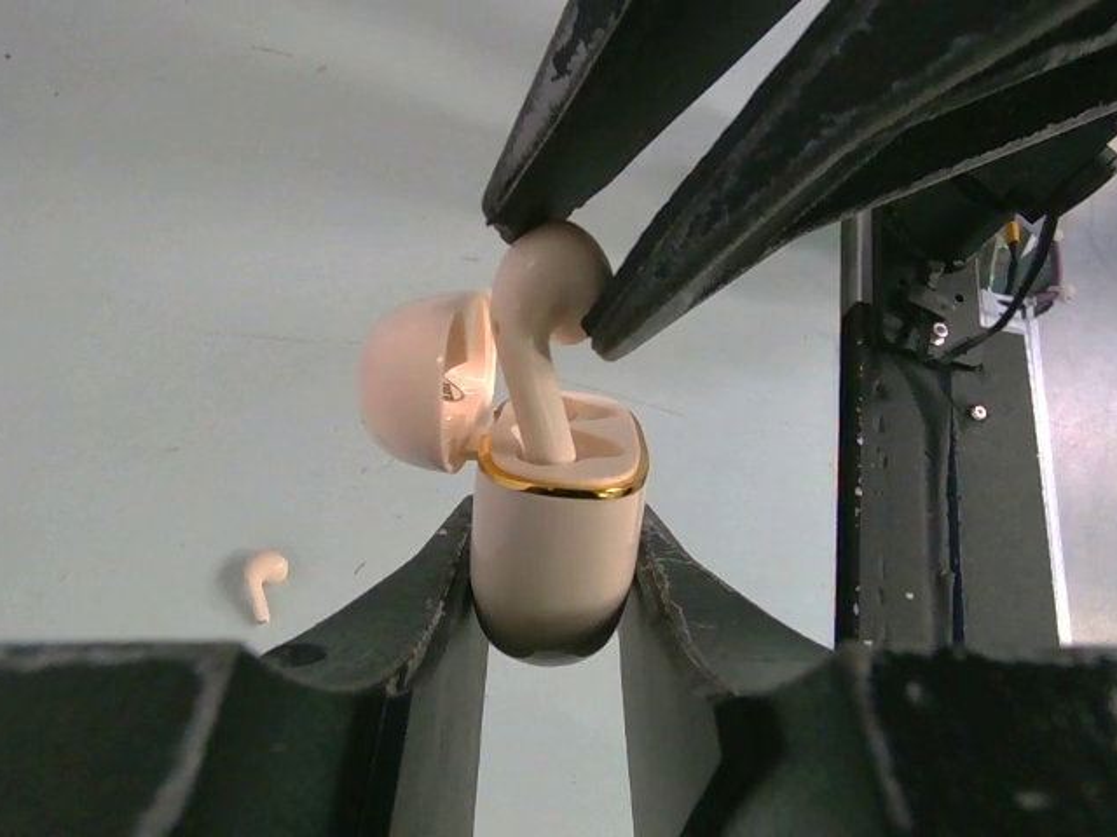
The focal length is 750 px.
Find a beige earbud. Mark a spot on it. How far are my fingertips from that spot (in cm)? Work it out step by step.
Where the fingertips would meet: at (559, 516), depth ≈ 14.9 cm
Beige earbud: at (547, 279), depth ≈ 9.0 cm
Forward = object depth - fingertip depth = 9.0 - 14.9 = -5.9 cm
Right of the fingertips ≈ -0.1 cm
Down from the fingertips ≈ -3.6 cm
Distance = √(forward² + right² + down²) = √((-5.9)² + (-0.1)² + (-3.6)²) = 6.9 cm
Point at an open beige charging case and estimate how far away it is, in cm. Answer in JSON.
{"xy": [552, 515], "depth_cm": 9.2}
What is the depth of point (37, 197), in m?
0.402
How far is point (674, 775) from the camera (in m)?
0.072
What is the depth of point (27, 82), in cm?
43.0
